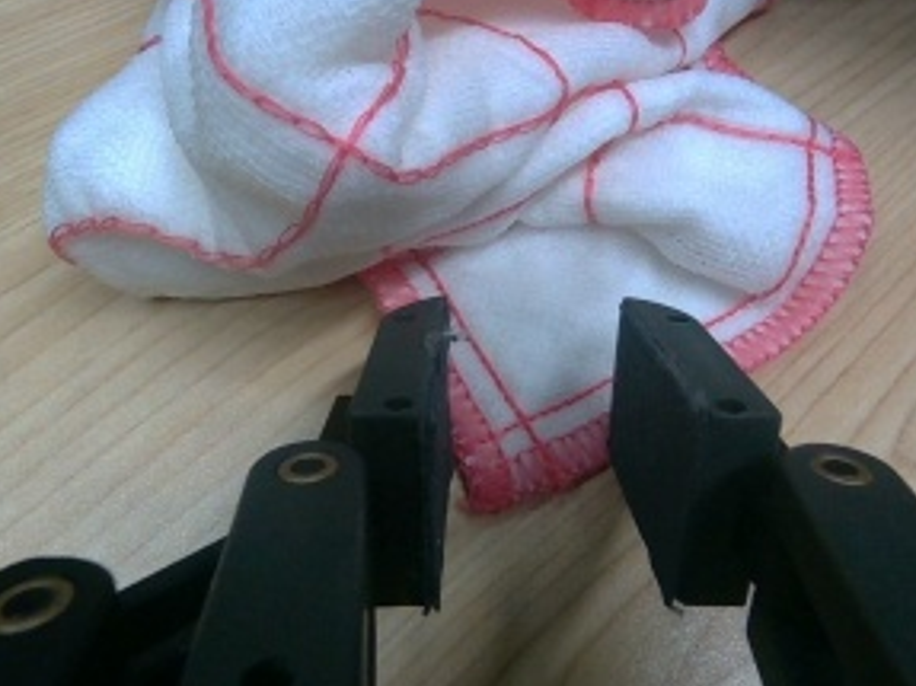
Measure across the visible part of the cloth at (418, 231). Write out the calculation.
Physical span: about 12.7 cm
Edge pixels: (49, 231), (866, 231)
Span in pixels = 866 - 49 = 817 px
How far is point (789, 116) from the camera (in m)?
0.119
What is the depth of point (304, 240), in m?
0.087
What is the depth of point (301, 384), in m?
0.115
